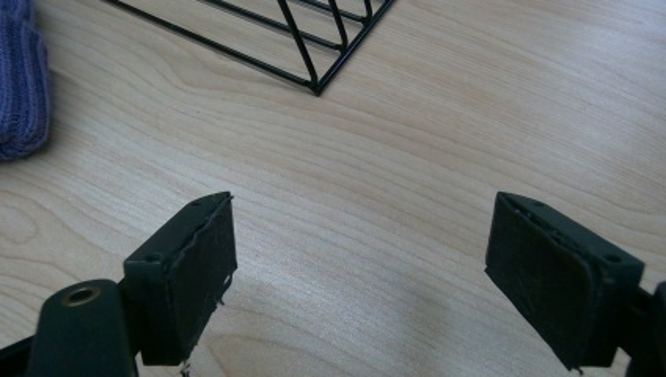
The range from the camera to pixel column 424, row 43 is 8 inches.
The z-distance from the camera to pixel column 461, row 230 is 6 inches.
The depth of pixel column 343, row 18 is 8 inches.
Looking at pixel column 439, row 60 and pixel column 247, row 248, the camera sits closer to pixel column 247, row 248.
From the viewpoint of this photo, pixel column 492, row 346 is 5 inches away.
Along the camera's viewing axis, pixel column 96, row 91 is 7 inches out.
